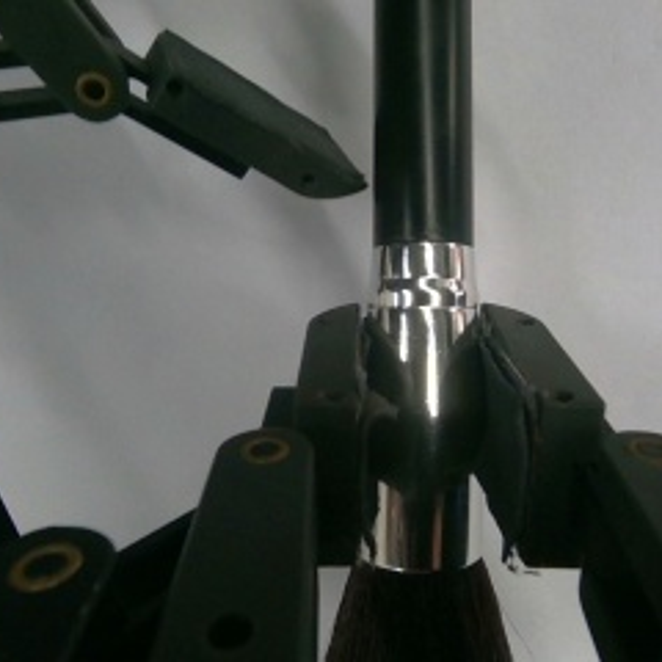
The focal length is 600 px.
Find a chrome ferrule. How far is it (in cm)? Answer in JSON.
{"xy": [420, 310], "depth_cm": 8.3}
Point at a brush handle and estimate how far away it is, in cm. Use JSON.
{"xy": [442, 197], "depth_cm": 8.3}
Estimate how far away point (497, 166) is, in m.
0.151
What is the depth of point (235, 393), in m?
0.152
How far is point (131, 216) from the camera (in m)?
0.154
